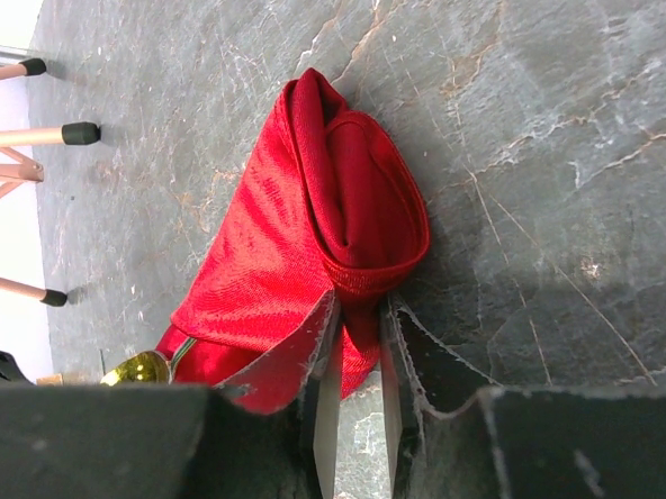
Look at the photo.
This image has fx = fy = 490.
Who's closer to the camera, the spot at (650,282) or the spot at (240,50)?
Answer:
the spot at (650,282)
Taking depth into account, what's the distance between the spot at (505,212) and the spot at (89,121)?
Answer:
0.41 m
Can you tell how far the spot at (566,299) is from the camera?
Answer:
0.11 m
